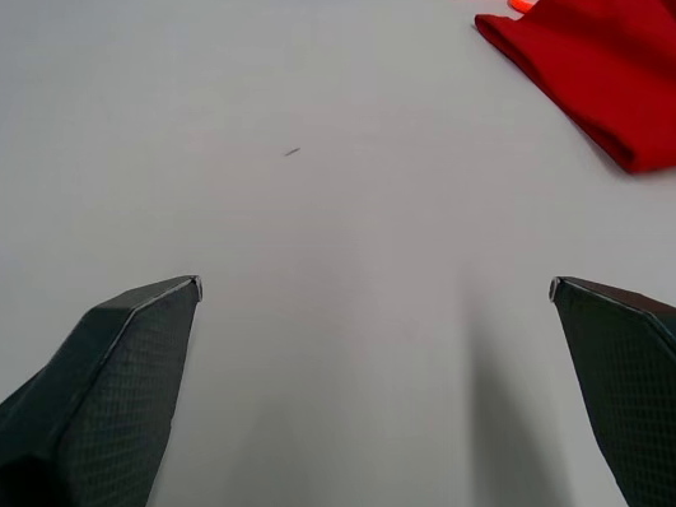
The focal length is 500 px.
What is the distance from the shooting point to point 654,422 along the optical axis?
0.220 ft

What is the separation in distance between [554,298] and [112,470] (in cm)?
8.6

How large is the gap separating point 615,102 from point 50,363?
0.746ft

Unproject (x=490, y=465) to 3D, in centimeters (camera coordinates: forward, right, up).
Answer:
(10.7, 3.3, -4.6)

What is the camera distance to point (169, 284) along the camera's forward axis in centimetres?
9.3

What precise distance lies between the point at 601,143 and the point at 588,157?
0.036 ft

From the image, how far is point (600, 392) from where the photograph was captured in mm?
82

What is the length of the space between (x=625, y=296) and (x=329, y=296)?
0.077 meters

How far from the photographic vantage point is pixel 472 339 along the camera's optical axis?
128 millimetres

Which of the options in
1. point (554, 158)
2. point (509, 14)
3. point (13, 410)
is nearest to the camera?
point (13, 410)

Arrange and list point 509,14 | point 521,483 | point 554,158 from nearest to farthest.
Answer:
1. point 521,483
2. point 554,158
3. point 509,14

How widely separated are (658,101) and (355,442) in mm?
199

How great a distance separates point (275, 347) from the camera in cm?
12.6

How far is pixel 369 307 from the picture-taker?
0.136 meters

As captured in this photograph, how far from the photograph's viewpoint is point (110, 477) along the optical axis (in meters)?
0.064

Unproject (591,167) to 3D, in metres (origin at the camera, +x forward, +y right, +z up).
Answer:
(0.184, 0.096, 0.032)

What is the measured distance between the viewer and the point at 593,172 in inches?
7.19

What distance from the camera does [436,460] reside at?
10.8 cm

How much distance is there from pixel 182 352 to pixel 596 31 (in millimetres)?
243

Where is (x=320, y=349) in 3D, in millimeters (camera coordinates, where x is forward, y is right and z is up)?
(127, -4, -24)

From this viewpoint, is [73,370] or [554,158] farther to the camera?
[554,158]

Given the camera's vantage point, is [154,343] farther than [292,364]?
No

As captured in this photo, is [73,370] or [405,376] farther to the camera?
[405,376]
